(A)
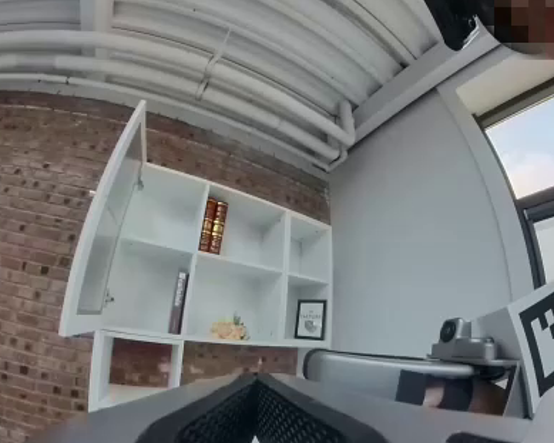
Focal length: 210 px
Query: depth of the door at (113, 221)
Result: Depth: 513 millimeters.
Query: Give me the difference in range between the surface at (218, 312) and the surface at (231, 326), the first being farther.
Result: I'd say 202 millimeters.
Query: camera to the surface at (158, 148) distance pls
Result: Looks like 1177 millimeters.
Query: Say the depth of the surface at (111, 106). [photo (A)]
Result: 1127 millimeters from the camera.
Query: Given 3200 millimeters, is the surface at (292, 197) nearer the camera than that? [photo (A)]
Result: yes
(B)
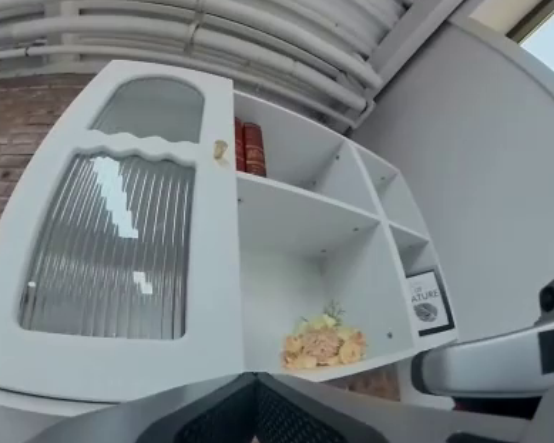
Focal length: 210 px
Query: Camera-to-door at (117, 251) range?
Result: Somewhere near 199 millimeters.
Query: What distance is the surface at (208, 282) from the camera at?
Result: 221 millimeters or so.
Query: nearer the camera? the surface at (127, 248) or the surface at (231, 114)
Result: Going with the surface at (127, 248).
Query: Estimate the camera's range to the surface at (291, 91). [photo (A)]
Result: That's 1550 millimeters.
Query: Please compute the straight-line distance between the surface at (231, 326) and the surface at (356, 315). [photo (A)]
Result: roughly 872 millimeters
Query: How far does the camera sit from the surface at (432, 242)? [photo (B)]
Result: Maybe 665 millimeters.
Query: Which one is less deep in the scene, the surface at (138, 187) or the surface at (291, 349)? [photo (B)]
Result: I'd say the surface at (138, 187).
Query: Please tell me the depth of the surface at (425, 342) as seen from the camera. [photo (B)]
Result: 386 millimeters.
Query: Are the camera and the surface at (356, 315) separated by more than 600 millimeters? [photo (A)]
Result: yes
